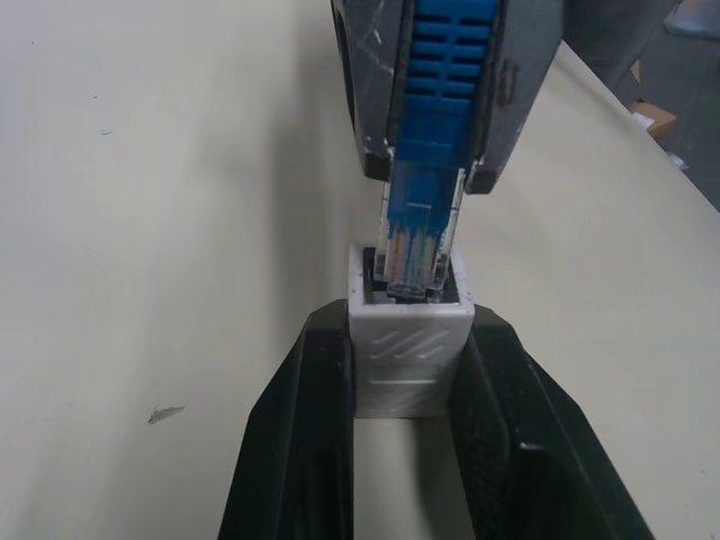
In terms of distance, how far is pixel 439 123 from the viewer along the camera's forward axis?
62 mm

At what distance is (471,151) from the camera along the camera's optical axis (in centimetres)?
6.3

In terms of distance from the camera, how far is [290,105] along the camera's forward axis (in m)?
0.183

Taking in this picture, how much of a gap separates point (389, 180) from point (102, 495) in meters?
0.082

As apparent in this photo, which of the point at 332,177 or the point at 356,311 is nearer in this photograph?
the point at 356,311

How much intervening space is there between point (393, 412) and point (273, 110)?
0.136m

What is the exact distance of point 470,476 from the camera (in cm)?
7.0

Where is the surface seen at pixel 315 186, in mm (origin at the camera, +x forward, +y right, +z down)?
(149, -15, -29)

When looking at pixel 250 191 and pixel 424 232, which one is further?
pixel 250 191

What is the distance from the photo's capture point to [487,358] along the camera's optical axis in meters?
0.069

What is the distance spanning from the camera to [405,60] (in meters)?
0.058

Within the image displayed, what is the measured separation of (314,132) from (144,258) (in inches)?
3.19

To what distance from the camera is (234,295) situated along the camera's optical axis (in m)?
0.117

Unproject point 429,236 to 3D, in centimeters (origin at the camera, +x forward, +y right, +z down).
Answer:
(6.9, 1.1, -0.5)

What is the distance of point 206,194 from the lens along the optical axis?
0.143 metres

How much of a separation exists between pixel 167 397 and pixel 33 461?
0.090 feet

